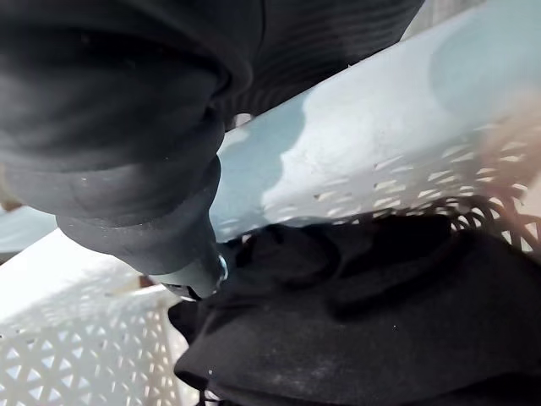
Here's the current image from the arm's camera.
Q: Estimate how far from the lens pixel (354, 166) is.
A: Approx. 8.5 centimetres
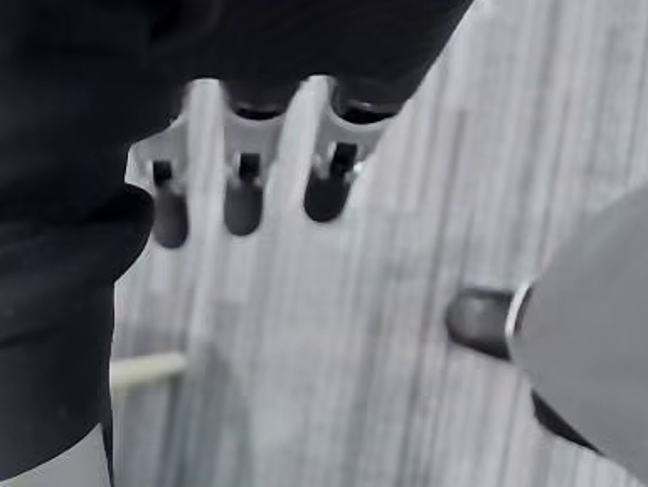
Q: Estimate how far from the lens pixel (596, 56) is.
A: Approx. 61.5 centimetres
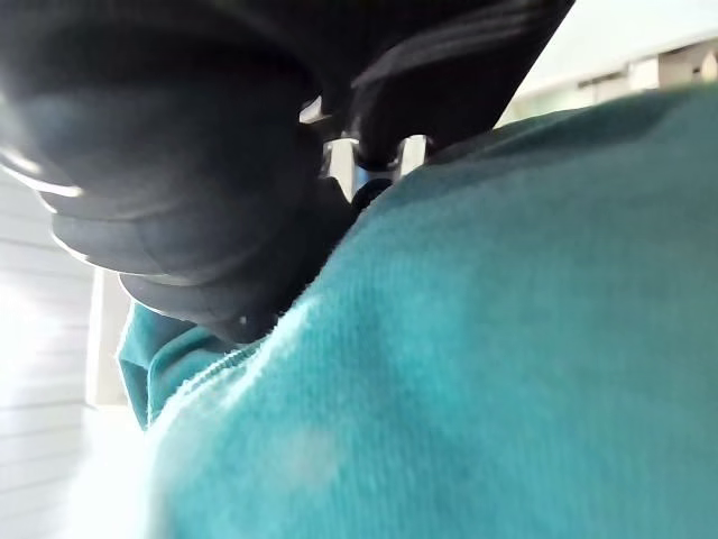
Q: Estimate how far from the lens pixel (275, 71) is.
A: Approx. 4.4 centimetres
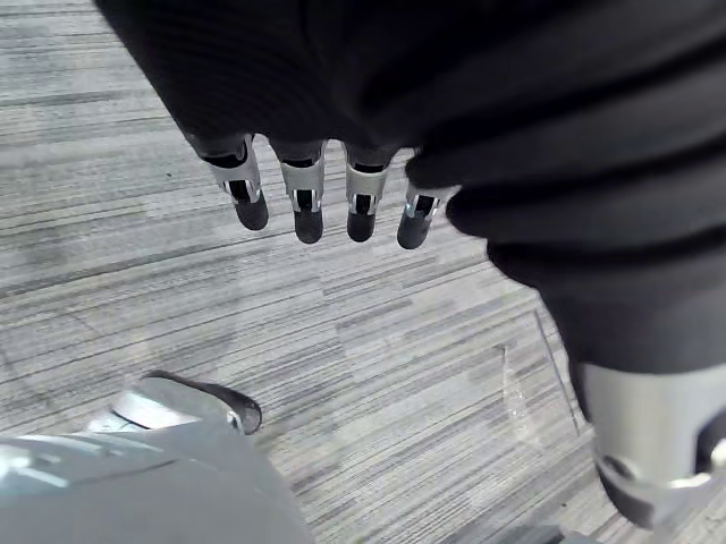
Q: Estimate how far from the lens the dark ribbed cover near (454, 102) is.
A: Approx. 5.4 centimetres
